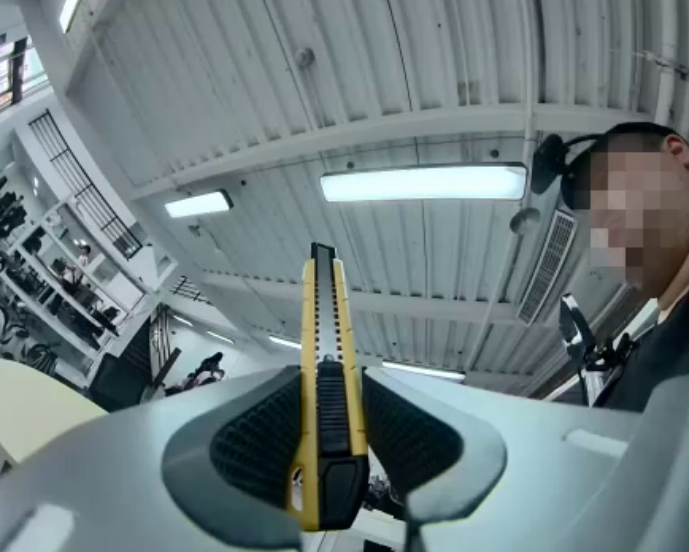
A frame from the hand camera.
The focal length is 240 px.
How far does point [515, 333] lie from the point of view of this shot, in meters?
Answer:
2.695 meters
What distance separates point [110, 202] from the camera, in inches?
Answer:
241.7 inches
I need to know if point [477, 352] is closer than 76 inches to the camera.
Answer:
no
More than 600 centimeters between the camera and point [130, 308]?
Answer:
no
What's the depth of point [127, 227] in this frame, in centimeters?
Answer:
700.2 centimeters
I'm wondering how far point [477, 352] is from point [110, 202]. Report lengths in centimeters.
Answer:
1136.3 centimeters
